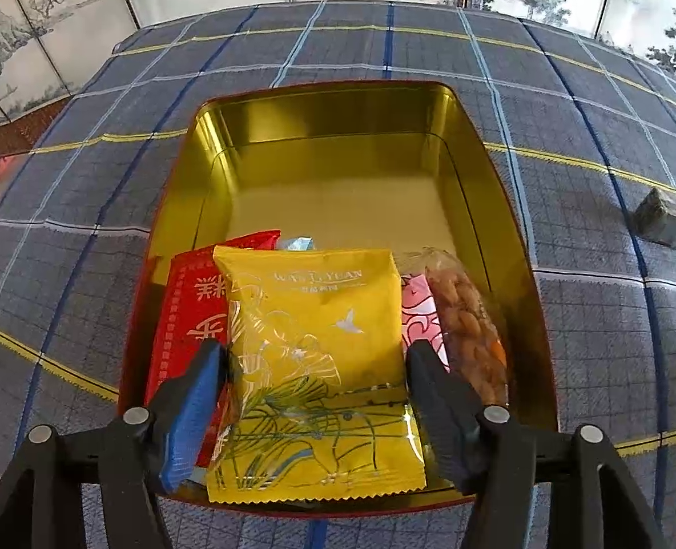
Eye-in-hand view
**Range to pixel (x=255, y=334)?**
about 11.0 centimetres

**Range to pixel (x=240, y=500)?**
about 9.3 centimetres

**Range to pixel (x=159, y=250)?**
about 16.0 centimetres

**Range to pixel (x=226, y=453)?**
about 9.6 centimetres

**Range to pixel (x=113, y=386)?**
about 16.8 centimetres

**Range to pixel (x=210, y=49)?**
about 35.2 centimetres

